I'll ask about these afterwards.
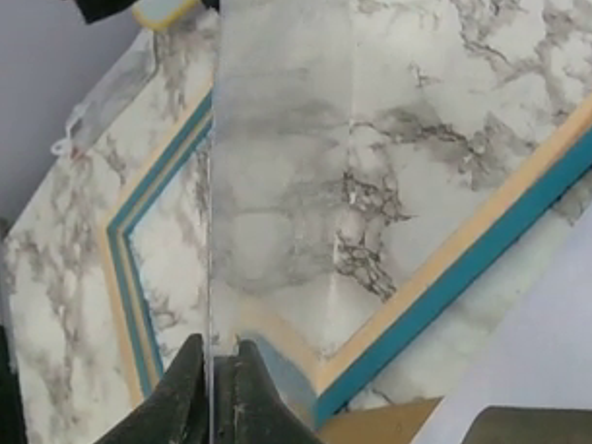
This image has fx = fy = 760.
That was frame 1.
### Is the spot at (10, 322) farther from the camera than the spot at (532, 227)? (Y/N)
Y

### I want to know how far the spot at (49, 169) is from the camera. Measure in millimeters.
969 millimetres

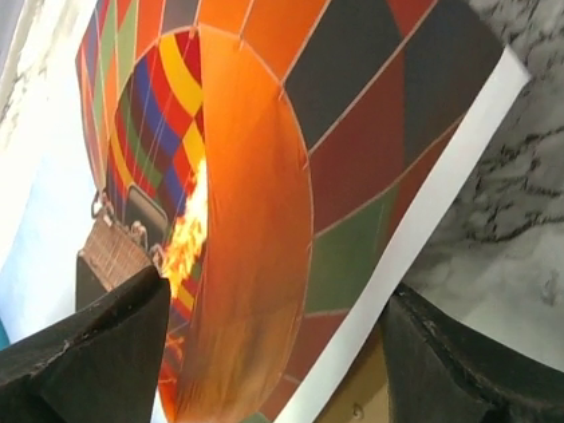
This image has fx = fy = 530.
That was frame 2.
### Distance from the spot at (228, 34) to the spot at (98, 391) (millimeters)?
173 millimetres

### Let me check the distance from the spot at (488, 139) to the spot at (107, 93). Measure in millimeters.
240 millimetres

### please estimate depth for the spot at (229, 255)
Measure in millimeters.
231 millimetres

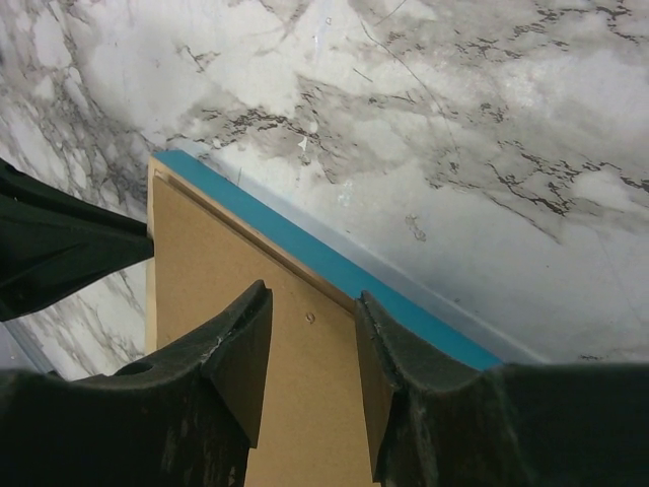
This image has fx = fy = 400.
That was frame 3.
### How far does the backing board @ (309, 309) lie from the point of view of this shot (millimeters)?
170 millimetres

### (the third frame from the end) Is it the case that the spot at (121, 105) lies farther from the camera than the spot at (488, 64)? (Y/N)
Y

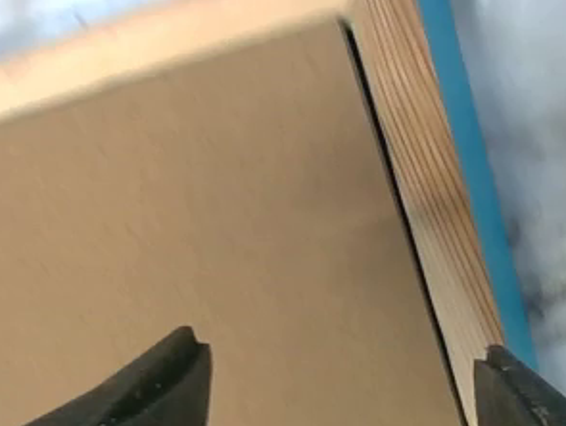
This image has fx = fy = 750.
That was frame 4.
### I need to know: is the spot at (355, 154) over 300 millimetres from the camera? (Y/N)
N

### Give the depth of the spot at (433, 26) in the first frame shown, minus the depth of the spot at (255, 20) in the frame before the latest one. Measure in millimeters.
334 millimetres

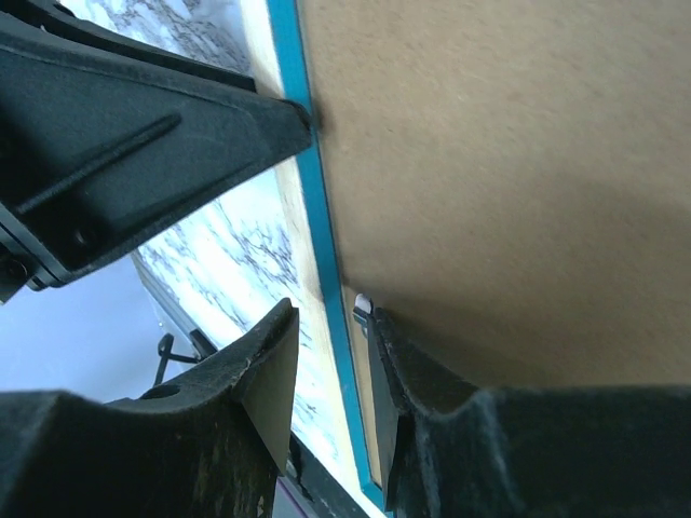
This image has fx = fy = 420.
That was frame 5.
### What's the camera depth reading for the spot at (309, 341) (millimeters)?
239 millimetres

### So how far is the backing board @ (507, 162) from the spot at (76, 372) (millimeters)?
716 millimetres

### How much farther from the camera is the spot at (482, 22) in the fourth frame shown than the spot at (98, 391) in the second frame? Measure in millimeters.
68 millimetres

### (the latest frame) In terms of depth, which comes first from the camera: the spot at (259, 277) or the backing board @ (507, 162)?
the backing board @ (507, 162)

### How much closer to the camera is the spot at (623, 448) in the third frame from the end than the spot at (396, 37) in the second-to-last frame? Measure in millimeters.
128 millimetres

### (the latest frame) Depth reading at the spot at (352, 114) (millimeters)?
115 millimetres

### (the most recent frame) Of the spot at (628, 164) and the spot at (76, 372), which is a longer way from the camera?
the spot at (76, 372)

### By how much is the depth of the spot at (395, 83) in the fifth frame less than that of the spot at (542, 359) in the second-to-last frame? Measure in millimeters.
86 millimetres

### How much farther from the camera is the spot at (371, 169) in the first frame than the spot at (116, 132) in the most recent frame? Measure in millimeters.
382 millimetres

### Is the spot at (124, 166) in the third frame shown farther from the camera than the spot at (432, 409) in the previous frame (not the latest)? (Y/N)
Y

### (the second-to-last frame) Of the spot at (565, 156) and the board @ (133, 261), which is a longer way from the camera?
the board @ (133, 261)

